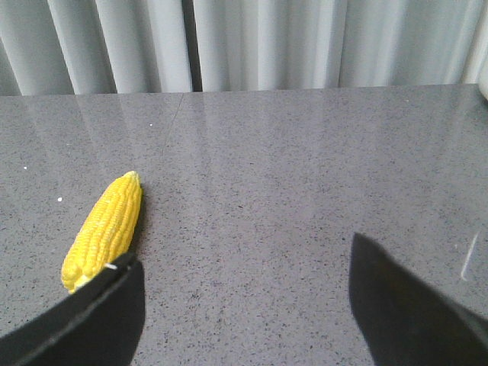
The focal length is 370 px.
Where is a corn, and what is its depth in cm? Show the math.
Location: (104, 238)
Edge pixels: (85, 222), (128, 246)
Apparent span = sqrt((128 - 85)^2 + (246 - 222)^2) = 49 px
Physical span: about 4.8 cm
Distance from the camera = focal length * physical span / apparent span = 370 * 4.8 / 49 = 36.2 cm
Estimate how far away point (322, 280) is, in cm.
36.2
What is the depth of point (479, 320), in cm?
7.3
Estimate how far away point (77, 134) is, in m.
0.622
